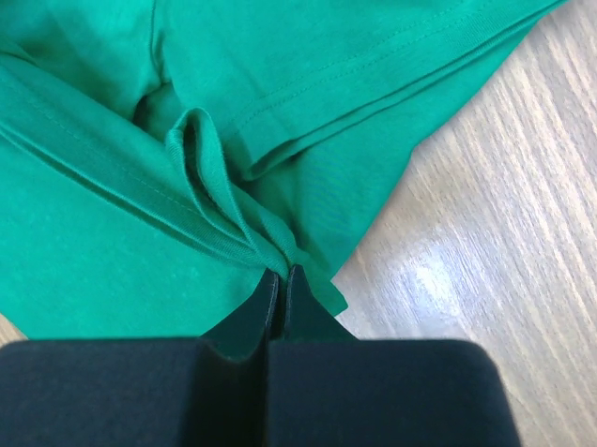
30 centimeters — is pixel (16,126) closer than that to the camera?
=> yes
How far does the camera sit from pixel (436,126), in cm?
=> 16.6 centimeters
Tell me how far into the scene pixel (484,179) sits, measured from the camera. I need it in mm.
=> 174 millimeters
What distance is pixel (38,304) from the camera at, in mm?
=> 205 millimeters
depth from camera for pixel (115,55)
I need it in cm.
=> 17.9 centimeters
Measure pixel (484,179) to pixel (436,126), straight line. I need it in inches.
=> 1.4 inches
